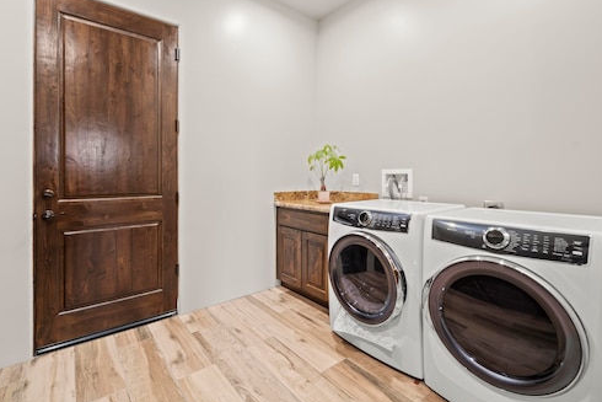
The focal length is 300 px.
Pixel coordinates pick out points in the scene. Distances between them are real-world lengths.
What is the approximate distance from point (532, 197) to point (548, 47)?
870 mm

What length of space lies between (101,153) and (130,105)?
39 centimetres

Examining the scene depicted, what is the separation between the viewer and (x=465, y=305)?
1483mm

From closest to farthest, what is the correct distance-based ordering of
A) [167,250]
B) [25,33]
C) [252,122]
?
[25,33]
[167,250]
[252,122]

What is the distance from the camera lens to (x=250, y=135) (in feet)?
8.85

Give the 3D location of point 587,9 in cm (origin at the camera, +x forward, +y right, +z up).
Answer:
(169, 152, 103)

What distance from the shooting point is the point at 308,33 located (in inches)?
124

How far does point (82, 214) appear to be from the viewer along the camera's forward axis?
188 cm

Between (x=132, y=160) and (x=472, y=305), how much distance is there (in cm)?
220

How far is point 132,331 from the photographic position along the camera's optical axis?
2101 mm

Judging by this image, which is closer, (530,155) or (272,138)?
(530,155)

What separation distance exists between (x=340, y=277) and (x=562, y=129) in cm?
153

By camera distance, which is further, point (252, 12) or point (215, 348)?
point (252, 12)

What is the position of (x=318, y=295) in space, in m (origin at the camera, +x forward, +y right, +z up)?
(2.54, 0.13, -0.77)

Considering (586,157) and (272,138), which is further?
(272,138)

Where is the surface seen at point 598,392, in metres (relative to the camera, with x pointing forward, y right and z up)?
(1.18, 1.04, -0.67)

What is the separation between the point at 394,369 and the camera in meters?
1.82

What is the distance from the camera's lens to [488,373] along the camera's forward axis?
1.40m

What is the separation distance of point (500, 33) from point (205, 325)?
281 centimetres

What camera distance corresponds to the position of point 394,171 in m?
2.58

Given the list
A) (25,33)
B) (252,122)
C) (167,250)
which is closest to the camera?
(25,33)

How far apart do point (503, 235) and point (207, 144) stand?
2.04 meters

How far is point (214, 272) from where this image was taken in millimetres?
2544
